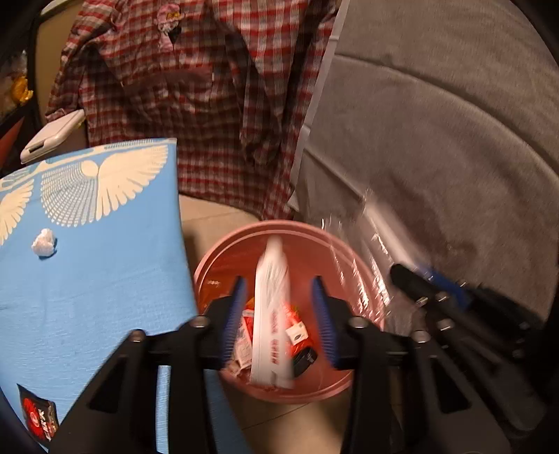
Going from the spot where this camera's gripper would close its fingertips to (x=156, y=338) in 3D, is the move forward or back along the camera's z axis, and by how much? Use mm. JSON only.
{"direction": "back", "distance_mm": 60}

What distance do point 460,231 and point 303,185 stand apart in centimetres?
30.2

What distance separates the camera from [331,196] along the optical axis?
35.6 cm

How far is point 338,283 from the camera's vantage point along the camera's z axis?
1.095 ft

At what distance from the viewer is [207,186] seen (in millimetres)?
661

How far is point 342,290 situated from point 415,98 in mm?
299

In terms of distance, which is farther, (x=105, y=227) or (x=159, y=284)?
(x=105, y=227)

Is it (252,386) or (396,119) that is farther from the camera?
(396,119)

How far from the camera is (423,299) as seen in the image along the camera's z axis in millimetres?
98

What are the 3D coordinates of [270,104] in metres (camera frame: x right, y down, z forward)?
(-0.019, -0.241, 0.372)

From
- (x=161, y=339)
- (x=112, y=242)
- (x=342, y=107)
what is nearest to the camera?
(x=161, y=339)

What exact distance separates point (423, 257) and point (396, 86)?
21.7 cm

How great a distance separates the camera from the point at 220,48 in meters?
0.356

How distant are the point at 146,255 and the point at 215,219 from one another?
0.488 m

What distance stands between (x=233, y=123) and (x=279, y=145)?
0.491 ft

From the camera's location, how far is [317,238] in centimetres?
33.2

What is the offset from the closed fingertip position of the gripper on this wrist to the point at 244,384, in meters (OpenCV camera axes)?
(-0.036, 0.122, 0.041)

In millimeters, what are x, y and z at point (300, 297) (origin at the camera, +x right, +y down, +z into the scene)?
(40, 139, 412)

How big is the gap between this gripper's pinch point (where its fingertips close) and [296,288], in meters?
0.290

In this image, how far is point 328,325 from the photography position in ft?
0.270

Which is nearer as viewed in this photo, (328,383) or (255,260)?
(328,383)

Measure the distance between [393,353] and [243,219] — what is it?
0.651 metres

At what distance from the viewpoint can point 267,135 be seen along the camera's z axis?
44.7cm

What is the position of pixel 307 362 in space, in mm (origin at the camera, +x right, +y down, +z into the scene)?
(48, 237, 322)

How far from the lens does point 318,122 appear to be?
346 millimetres

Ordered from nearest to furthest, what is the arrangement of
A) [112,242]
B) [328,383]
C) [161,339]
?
[161,339]
[112,242]
[328,383]

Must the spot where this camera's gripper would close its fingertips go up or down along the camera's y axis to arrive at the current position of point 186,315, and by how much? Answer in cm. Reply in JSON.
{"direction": "down", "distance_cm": 4.0}
